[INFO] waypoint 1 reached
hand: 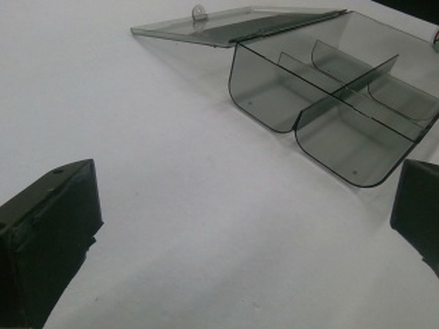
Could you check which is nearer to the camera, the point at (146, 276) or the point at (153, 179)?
the point at (146, 276)
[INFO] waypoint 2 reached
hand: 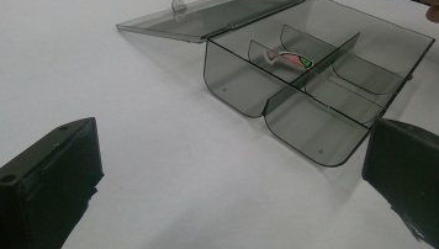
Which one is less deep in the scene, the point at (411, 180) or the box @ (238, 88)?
the point at (411, 180)
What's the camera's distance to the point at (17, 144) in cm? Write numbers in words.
sixteen centimetres
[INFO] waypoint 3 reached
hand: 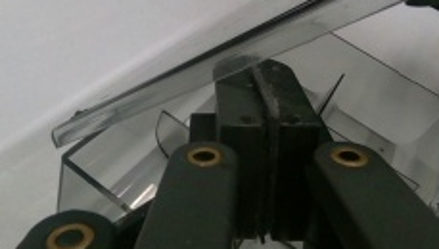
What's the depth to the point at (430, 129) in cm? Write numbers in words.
twenty-five centimetres
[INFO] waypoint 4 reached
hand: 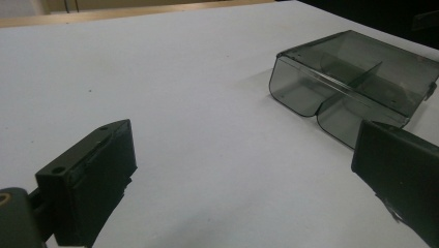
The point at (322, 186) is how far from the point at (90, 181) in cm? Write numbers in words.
sixteen centimetres
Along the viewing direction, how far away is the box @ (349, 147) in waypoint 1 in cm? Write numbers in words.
seventeen centimetres
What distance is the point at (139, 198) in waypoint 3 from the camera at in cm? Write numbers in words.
eighteen centimetres
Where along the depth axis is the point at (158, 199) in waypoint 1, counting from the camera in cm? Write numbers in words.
fifteen centimetres
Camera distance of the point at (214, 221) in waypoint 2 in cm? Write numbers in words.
fourteen centimetres
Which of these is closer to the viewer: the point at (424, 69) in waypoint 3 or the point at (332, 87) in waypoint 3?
the point at (332, 87) in waypoint 3
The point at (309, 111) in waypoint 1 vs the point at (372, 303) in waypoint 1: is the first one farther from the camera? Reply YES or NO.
YES
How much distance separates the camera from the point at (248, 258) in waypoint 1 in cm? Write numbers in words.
fourteen centimetres
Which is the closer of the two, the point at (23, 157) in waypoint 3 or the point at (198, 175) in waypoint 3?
the point at (198, 175) in waypoint 3
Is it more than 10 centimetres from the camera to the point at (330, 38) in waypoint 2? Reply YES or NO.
YES
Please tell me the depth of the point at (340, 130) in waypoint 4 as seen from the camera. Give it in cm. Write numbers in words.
twenty-one centimetres
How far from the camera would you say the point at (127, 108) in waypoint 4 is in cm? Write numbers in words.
twenty centimetres
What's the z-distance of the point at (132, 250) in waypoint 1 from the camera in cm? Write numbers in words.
thirteen centimetres
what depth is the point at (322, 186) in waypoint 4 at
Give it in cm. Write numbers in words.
seventeen centimetres
